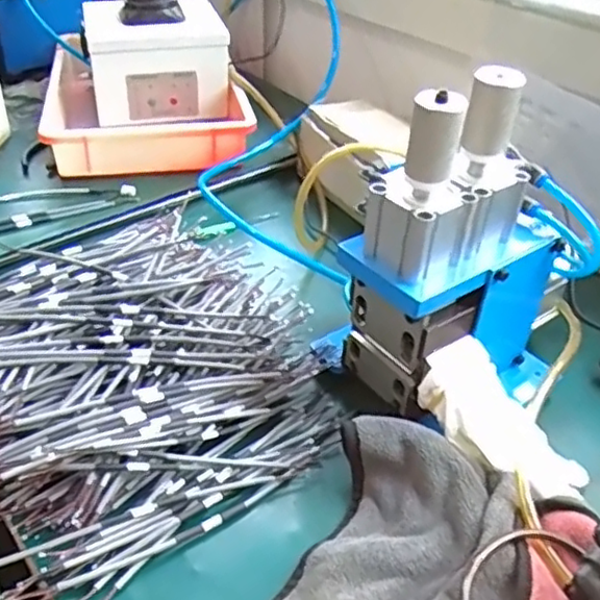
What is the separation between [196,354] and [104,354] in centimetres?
7.0

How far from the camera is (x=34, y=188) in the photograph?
0.757 metres

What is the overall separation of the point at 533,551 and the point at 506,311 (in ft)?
0.646

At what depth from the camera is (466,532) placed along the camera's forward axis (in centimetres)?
42.5

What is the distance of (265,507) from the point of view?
18.84 inches

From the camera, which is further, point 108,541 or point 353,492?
point 353,492

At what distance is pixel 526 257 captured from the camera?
497 millimetres

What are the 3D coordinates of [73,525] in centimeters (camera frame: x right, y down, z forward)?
(-14.6, 14.5, 43.2)

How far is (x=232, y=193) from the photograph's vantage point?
810mm

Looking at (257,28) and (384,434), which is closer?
(384,434)

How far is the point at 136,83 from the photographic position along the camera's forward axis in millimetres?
835

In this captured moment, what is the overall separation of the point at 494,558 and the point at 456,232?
0.201 metres

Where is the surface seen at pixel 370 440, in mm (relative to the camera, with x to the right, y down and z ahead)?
(48, 96, 468)

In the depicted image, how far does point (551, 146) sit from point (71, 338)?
20.76 inches

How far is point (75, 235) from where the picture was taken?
700 millimetres

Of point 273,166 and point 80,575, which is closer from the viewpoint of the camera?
point 80,575

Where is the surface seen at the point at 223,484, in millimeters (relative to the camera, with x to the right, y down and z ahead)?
(-54, 130, 478)

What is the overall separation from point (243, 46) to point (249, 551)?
787 mm

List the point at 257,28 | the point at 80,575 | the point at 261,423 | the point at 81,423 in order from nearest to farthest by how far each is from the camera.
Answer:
the point at 80,575, the point at 81,423, the point at 261,423, the point at 257,28

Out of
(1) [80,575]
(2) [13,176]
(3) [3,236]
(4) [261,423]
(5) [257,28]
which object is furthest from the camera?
(5) [257,28]

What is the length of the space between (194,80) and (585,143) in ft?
1.532

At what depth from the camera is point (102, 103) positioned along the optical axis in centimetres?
85.2

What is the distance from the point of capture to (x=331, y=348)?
58.6 cm
